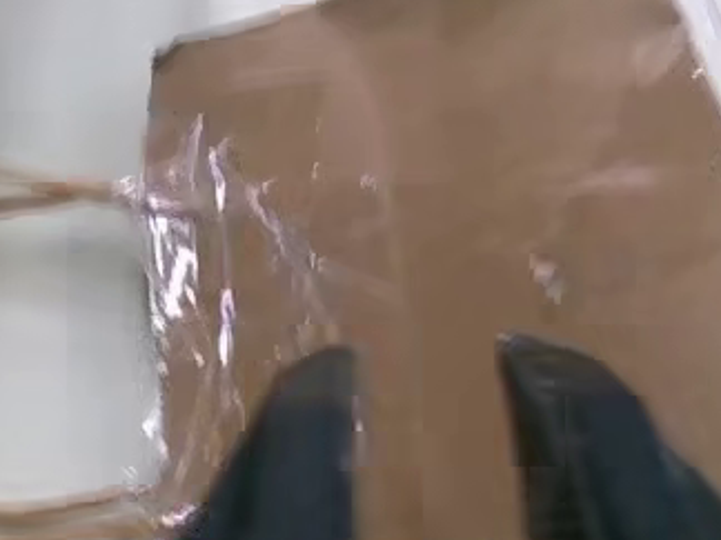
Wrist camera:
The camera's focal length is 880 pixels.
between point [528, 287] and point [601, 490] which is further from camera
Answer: point [528, 287]
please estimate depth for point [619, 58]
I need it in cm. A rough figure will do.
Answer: 15
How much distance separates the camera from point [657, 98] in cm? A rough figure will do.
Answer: 15
